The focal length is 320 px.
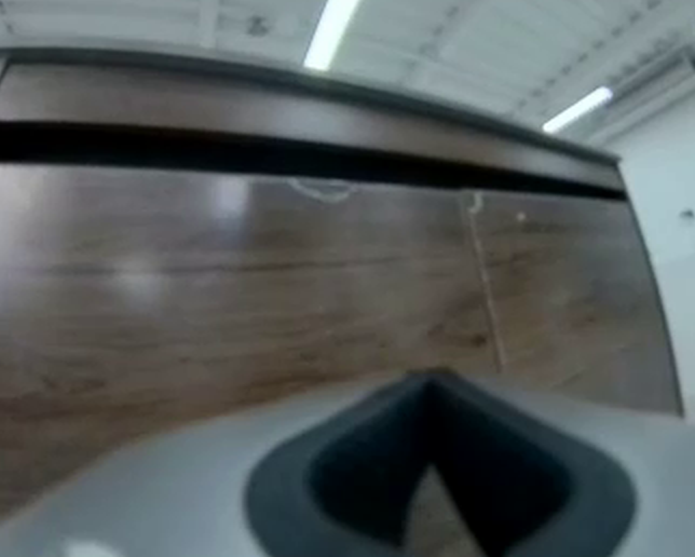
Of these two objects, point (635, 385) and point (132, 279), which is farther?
point (635, 385)

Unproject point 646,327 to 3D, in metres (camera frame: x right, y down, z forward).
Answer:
(0.408, 0.090, 0.342)

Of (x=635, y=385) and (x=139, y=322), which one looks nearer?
(x=139, y=322)

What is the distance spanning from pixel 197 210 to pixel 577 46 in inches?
150.31

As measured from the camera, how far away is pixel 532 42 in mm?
2218

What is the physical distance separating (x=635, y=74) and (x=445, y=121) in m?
4.004

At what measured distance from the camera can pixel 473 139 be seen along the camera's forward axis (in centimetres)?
28.0

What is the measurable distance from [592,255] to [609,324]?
3.43 inches

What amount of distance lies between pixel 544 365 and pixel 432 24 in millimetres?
2939

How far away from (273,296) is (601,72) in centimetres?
397.6

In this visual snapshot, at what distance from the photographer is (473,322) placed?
245 millimetres

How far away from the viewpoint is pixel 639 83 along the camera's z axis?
2.416 m

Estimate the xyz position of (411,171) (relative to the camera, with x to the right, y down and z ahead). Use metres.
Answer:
(0.055, -0.095, 0.274)

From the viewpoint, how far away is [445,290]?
9.46 inches

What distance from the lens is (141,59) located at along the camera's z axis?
0.183 m

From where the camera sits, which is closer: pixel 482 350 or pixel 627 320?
pixel 482 350

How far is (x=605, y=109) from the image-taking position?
3001 millimetres

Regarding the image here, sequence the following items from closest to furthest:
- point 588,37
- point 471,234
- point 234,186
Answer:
point 234,186 → point 471,234 → point 588,37

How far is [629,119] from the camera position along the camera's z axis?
9.181ft

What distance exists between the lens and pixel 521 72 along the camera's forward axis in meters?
2.657

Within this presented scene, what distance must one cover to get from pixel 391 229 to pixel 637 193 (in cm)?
492.1

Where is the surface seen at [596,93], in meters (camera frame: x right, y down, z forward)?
(2.701, -1.977, 2.495)

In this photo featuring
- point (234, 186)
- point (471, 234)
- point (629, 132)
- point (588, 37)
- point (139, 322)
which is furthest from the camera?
point (629, 132)
